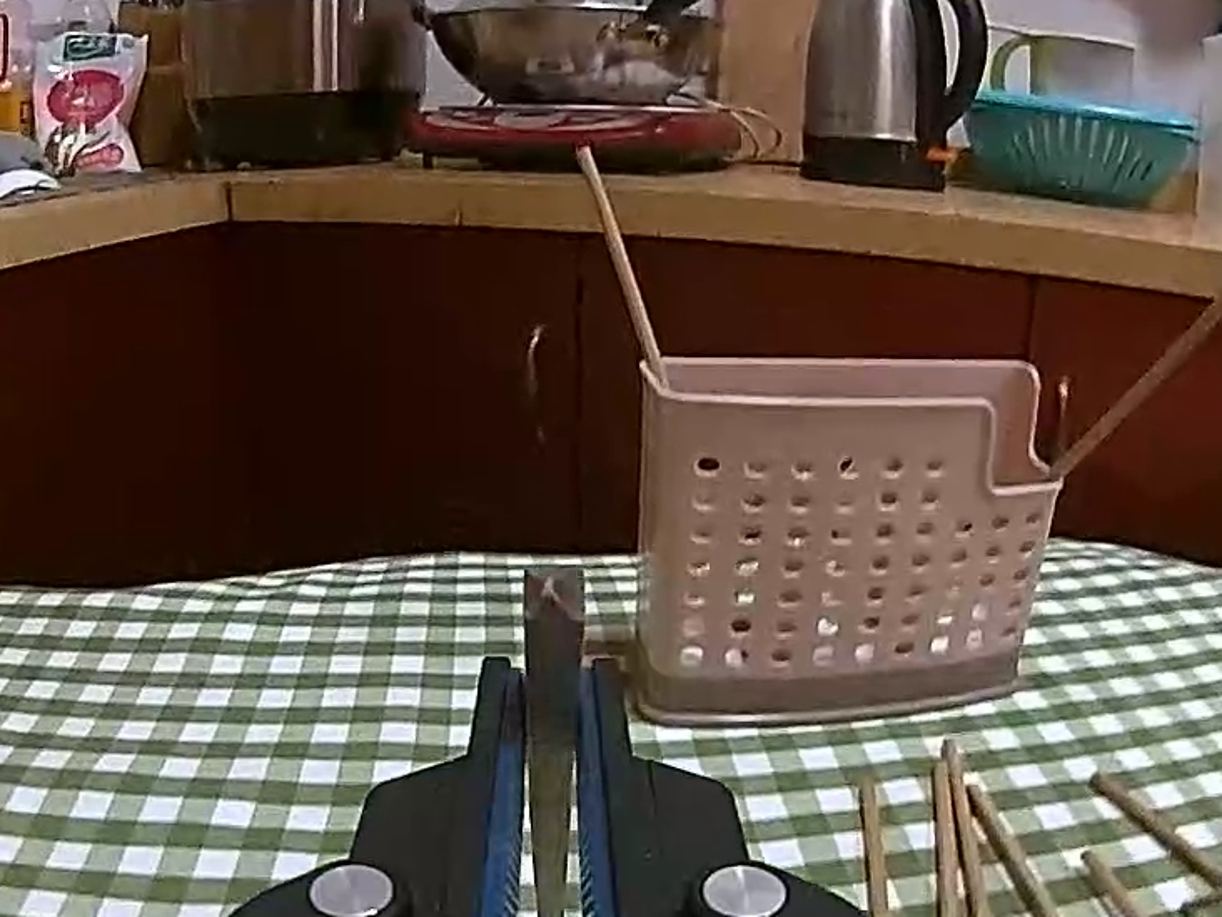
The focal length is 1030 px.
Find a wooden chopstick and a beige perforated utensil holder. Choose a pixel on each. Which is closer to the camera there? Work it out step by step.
Wooden chopstick: pixel (1121, 795), depth: about 35.8 cm
Beige perforated utensil holder: pixel (843, 525), depth: about 40.2 cm
Comparison: 35.8 < 40.2
Answer: wooden chopstick
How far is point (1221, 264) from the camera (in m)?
0.66
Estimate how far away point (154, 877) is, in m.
0.32
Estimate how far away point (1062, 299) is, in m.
0.72
